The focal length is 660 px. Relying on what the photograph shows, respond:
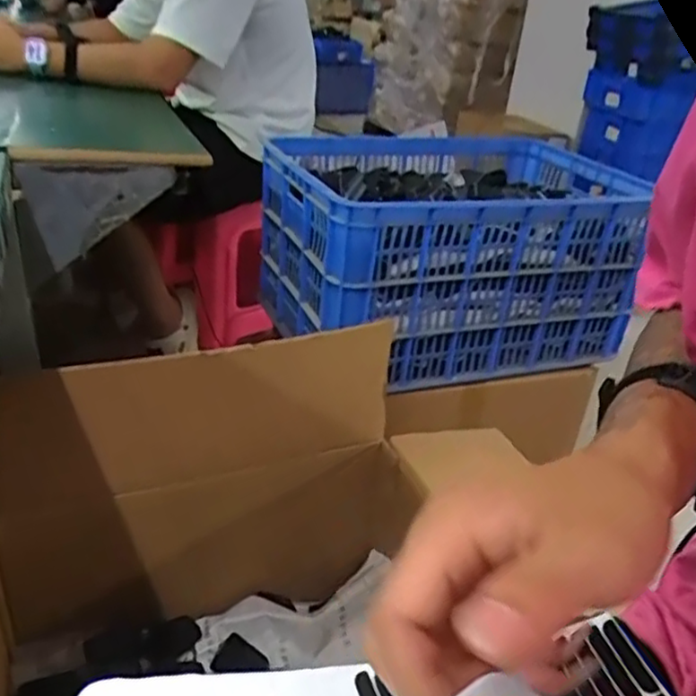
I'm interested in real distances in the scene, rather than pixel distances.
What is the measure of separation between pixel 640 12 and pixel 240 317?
76.67 inches

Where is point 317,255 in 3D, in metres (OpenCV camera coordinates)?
(-0.043, -0.129, 0.925)

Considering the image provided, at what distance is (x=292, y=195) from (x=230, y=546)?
518 millimetres

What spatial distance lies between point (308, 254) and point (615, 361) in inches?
21.81

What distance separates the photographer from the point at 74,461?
0.695m

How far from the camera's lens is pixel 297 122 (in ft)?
4.840

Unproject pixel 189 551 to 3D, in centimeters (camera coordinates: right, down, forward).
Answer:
(-20.1, 25.7, 84.1)

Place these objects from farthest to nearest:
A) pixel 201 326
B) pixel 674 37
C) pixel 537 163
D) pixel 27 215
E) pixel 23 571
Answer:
pixel 674 37 > pixel 201 326 > pixel 537 163 > pixel 27 215 > pixel 23 571

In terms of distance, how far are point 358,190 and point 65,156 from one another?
416 mm

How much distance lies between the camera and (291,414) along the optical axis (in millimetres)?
803

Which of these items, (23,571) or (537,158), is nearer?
(23,571)

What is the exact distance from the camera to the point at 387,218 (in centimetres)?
84.9

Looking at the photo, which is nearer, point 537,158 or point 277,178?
point 277,178

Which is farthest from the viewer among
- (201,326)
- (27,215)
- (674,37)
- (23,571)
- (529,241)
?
(674,37)

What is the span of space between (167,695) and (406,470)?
2.124 ft

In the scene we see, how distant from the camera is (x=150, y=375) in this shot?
26.92 inches

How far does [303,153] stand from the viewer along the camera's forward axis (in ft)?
3.652

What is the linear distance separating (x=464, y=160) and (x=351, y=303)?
20.21 inches

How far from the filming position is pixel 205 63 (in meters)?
1.361

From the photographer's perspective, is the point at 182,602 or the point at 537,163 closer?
the point at 182,602

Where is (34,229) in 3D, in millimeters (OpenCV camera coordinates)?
(-390, -148, 825)

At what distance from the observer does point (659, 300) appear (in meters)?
0.416

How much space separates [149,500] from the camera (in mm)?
774
